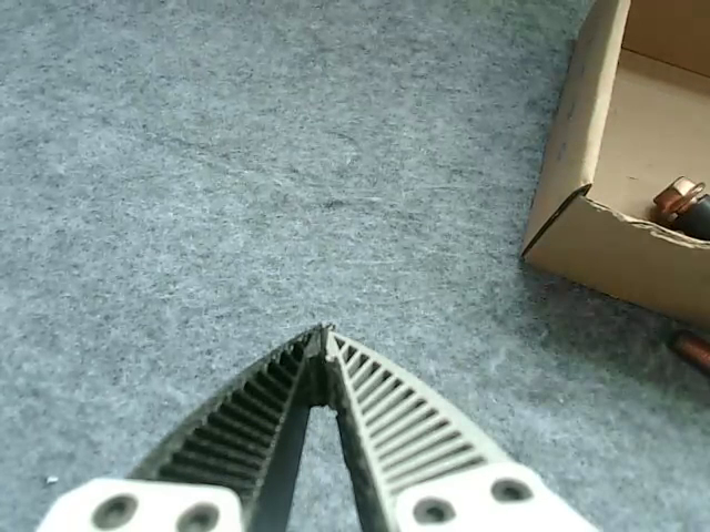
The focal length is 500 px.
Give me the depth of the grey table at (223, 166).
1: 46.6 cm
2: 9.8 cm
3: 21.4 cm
3: 21.4 cm
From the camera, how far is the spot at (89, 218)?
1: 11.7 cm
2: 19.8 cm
2: 19.8 cm
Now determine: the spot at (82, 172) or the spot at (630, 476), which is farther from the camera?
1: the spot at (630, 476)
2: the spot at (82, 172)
2: the spot at (82, 172)
